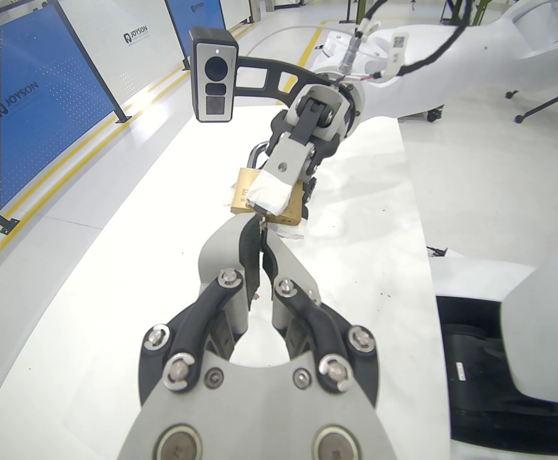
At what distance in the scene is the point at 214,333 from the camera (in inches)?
2.91

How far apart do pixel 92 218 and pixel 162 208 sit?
4.357ft

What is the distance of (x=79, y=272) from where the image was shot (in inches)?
14.40

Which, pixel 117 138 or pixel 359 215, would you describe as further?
pixel 117 138

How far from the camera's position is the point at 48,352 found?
28.7cm

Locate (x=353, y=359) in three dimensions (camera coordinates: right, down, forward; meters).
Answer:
(0.029, 0.041, 0.066)

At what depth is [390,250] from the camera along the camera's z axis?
12.37 inches

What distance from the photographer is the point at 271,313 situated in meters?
0.285

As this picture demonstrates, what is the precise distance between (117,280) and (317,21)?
5.086 metres

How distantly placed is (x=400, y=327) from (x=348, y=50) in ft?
1.008

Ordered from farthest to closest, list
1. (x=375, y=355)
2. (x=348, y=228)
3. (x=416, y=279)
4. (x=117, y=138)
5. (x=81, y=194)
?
1. (x=117, y=138)
2. (x=81, y=194)
3. (x=348, y=228)
4. (x=416, y=279)
5. (x=375, y=355)

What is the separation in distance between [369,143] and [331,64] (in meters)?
0.321

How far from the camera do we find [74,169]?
5.755 ft

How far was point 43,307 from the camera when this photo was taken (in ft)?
3.363

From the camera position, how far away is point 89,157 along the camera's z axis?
1834mm

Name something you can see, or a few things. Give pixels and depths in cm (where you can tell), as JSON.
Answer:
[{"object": "key", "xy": [263, 221], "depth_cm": 12.9}, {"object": "lock", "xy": [243, 191]}]

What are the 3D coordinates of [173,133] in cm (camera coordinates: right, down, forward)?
(-81.7, -89.6, 186.4)

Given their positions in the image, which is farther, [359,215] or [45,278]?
[45,278]
